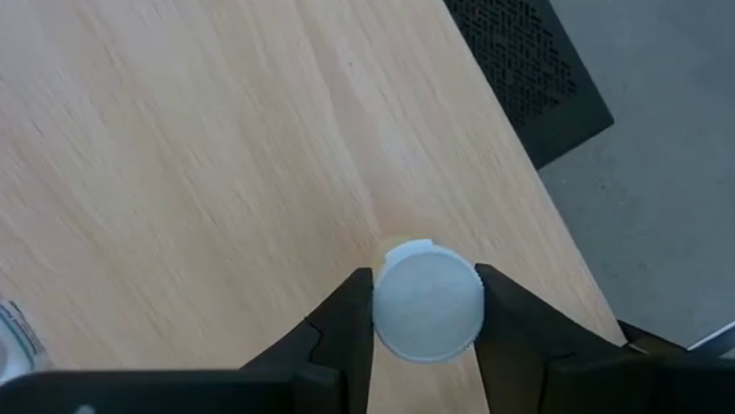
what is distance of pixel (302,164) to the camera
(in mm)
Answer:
Approximately 155 millimetres.
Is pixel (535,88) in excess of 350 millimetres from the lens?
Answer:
Yes.
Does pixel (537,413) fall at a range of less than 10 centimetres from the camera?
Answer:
Yes.
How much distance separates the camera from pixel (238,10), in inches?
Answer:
Somewhere near 6.0 inches.
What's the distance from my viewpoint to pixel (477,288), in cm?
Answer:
About 9.3 centimetres from the camera.
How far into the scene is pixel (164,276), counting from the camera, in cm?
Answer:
15.2 centimetres, roughly.
